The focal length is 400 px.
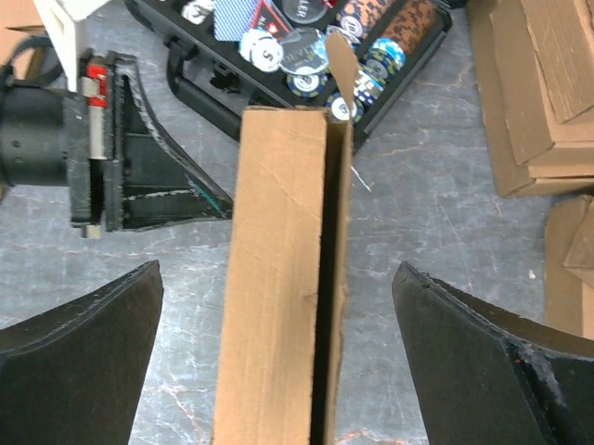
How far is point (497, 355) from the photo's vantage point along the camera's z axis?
7.9cm

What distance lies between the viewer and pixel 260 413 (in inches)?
9.47

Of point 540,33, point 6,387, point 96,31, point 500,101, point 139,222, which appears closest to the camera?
point 6,387

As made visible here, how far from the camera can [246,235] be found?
0.264 metres

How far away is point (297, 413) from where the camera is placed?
0.240m

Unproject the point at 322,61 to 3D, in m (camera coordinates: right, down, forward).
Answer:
(0.026, -0.170, 0.424)

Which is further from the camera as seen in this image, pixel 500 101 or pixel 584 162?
pixel 500 101

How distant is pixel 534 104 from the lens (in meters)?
0.386

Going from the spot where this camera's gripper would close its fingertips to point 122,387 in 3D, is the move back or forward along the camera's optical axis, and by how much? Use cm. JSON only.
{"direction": "back", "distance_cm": 4.1}

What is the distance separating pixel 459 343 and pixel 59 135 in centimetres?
21.2

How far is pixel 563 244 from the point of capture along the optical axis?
0.433 metres

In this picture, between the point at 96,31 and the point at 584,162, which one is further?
the point at 96,31

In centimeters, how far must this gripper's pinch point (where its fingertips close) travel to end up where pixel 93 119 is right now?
13.3

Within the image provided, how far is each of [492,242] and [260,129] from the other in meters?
0.317

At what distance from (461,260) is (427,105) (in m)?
0.190

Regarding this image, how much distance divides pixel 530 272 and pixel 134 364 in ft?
1.498

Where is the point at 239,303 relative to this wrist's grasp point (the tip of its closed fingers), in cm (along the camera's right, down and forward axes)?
(-2.9, 3.4, 10.4)

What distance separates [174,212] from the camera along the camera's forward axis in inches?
10.55

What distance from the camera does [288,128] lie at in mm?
278

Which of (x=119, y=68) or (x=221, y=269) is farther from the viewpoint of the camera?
(x=221, y=269)

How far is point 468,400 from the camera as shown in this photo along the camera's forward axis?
9.2 cm

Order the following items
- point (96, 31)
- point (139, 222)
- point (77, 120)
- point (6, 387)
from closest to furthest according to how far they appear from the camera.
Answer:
point (6, 387) < point (77, 120) < point (139, 222) < point (96, 31)

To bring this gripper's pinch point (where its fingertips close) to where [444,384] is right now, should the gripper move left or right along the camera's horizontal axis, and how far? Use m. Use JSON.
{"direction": "right", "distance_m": 0.046}

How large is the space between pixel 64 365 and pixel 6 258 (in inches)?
17.74

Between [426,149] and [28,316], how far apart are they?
48.7 cm

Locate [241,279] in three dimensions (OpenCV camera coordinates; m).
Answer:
(-0.036, 0.037, 0.257)

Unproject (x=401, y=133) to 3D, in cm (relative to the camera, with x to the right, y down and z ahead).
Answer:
(12.4, -10.5, 48.2)
